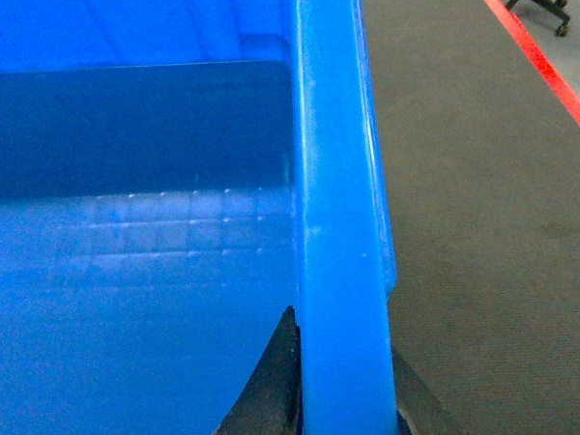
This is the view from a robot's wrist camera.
Tell me the distance from the viewpoint to point (157, 137).
A: 257 millimeters
B: 180 millimeters
A

What's the distance to point (490, 159) from the camera position?
A: 469 millimeters
B: 122 millimeters
C: 239 millimeters
D: 63 millimeters
A

I want to know how far point (514, 341) is from point (4, 197).
A: 1248 millimeters
B: 716 millimeters
C: 410 millimeters
C

